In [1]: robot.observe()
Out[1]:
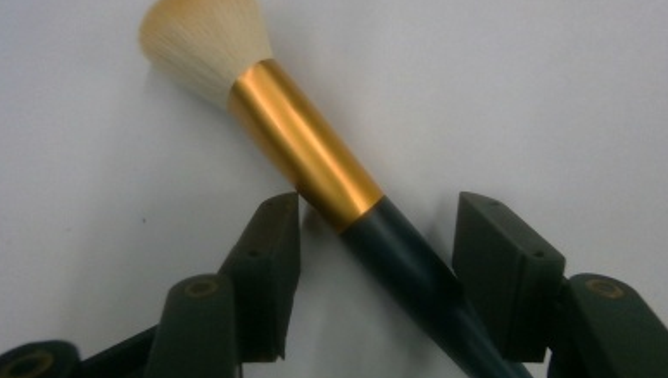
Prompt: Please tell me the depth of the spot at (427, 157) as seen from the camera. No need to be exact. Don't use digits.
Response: one hundred twenty millimetres

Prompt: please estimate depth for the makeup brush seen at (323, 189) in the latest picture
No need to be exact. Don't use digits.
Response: ninety-one millimetres

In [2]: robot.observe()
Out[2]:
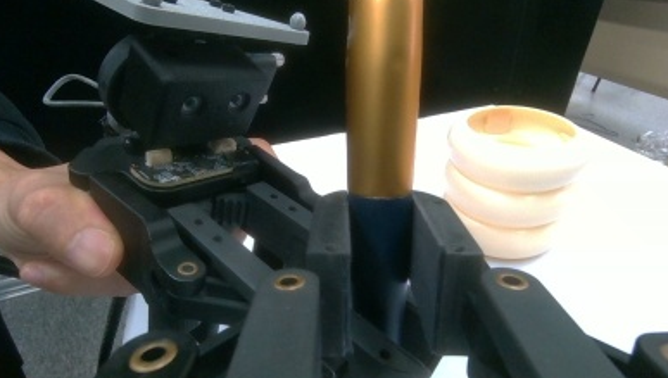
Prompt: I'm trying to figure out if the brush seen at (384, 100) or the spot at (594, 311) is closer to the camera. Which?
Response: the brush seen at (384, 100)

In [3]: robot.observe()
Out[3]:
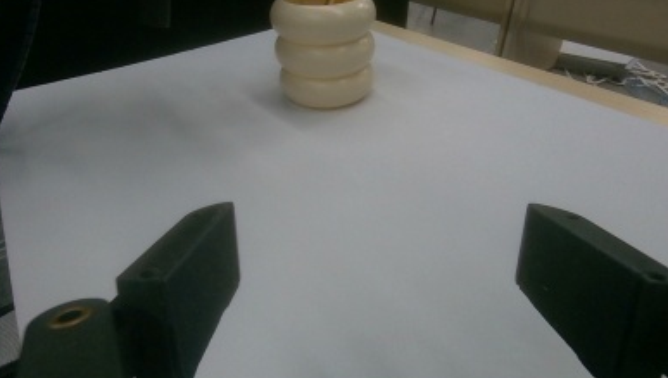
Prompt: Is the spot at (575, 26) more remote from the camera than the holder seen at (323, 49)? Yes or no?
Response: yes

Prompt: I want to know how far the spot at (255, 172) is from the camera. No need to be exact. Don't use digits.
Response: three hundred twenty-one millimetres

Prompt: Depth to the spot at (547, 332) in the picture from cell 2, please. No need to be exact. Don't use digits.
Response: fifty-three millimetres

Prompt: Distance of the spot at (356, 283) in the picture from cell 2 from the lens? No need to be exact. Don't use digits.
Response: ninety-five millimetres

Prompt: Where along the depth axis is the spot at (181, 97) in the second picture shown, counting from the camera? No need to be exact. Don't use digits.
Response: one hundred twenty-eight millimetres

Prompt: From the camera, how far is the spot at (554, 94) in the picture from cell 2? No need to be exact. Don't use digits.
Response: one thousand two hundred fifteen millimetres

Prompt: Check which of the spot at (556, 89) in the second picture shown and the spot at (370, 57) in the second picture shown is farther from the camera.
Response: the spot at (556, 89) in the second picture shown

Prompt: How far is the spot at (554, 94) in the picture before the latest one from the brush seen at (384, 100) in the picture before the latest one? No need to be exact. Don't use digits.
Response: one thousand three hundred sixty-five millimetres

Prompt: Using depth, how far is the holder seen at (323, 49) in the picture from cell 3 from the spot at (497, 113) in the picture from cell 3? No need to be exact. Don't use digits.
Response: one hundred eighty-seven millimetres

